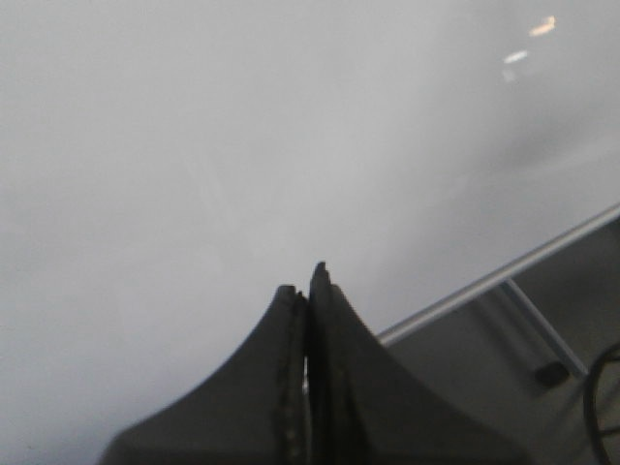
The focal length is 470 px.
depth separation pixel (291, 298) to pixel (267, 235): 213mm
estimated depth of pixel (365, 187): 350mm
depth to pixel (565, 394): 1097mm
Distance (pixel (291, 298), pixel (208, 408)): 47mm
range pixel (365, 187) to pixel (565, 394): 1022mm
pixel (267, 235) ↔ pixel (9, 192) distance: 150mm
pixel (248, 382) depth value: 75mm
